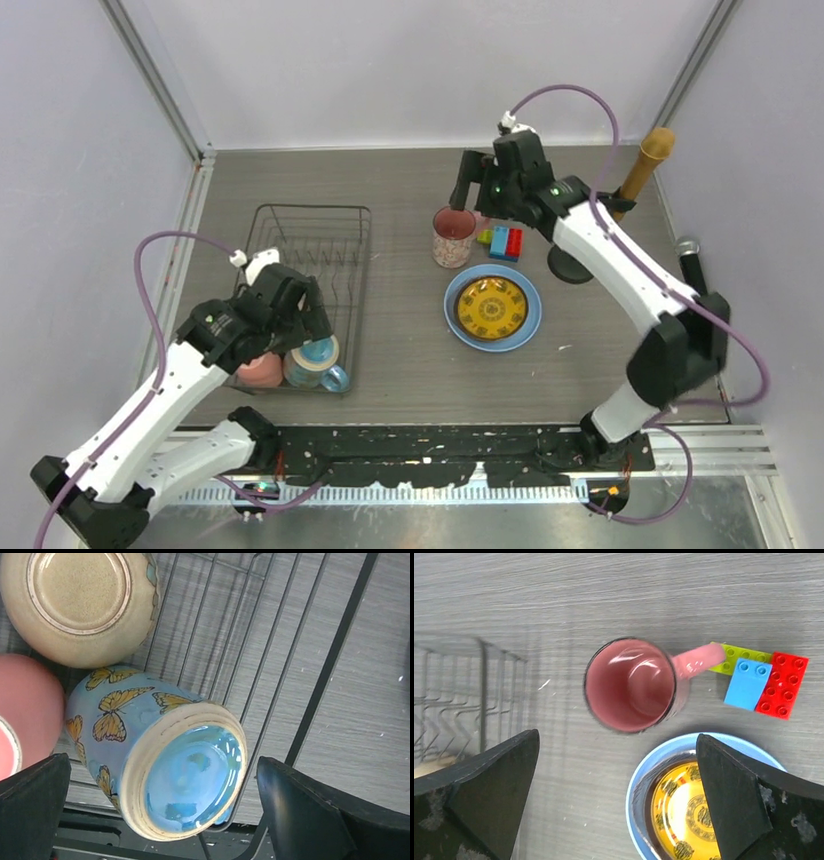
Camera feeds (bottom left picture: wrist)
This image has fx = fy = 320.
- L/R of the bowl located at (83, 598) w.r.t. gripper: Left
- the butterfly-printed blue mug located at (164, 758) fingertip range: 0.9 cm
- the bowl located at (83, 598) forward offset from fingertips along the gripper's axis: 9.4 cm
